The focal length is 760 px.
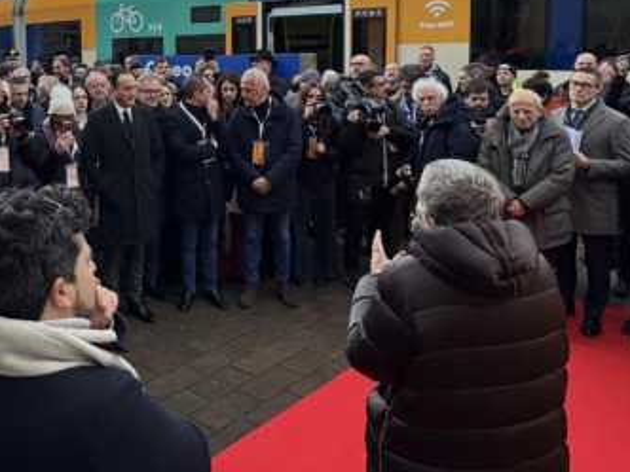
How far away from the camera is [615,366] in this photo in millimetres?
4756

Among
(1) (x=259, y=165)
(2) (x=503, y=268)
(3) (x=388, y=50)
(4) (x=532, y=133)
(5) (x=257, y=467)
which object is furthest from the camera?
(3) (x=388, y=50)

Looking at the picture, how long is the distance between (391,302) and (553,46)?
7.21 meters

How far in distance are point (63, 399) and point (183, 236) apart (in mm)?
4590

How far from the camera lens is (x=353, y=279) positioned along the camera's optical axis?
255 inches

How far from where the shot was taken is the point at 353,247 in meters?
6.53

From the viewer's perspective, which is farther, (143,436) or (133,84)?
(133,84)

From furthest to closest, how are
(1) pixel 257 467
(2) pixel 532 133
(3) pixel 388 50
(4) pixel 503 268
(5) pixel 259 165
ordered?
(3) pixel 388 50 > (5) pixel 259 165 > (2) pixel 532 133 > (1) pixel 257 467 > (4) pixel 503 268

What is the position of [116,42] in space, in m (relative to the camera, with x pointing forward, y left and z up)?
(13.63, 3.58, 3.49)

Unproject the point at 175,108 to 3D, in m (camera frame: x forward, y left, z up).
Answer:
(5.70, 1.05, 0.96)

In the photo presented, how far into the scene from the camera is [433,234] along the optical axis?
2.09 m

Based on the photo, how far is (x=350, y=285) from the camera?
645cm

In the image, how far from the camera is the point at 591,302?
5.35m

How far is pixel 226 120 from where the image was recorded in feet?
20.0

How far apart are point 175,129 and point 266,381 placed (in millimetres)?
2175

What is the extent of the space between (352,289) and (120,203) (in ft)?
6.95

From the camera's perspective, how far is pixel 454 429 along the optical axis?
208 centimetres

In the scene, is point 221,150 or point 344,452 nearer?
point 344,452

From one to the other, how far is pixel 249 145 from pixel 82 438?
4645mm

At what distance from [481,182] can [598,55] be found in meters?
6.65

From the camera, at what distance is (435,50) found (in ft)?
31.5

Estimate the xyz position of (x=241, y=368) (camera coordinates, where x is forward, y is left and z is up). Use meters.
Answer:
(4.72, 0.46, -0.83)
